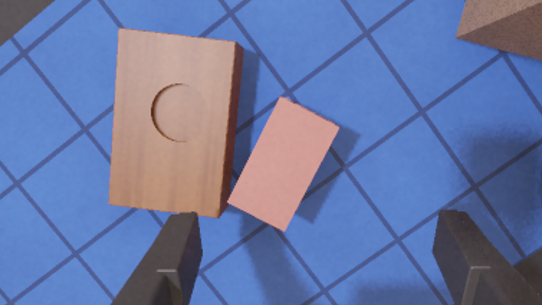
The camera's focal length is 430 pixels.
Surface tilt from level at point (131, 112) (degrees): 0
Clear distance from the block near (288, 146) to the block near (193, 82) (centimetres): 0.5
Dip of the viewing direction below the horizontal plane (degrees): 82
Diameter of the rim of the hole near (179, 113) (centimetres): 2.8
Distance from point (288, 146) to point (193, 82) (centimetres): 5.6
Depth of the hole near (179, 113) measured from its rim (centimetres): 0.4
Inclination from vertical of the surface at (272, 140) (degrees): 90
